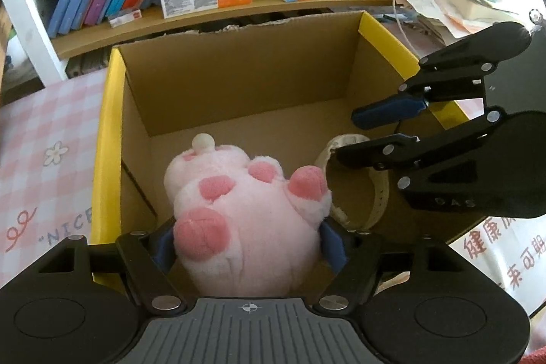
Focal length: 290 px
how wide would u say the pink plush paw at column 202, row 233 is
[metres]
0.022
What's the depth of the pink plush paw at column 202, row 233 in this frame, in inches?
4.0
